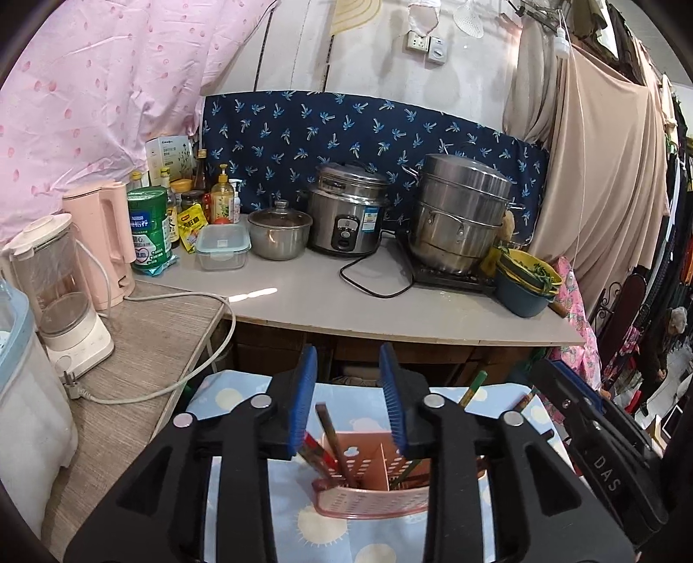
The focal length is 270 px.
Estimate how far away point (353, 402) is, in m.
0.410
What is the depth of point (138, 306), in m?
0.410
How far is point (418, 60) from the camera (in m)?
0.787
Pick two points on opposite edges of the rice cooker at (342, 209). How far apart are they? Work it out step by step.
Actual size ≈ 22.6 cm
Endpoints: (308, 202), (382, 217)
Size in pixels = sqrt((382 - 308)^2 + (217 - 202)^2) = 76 px
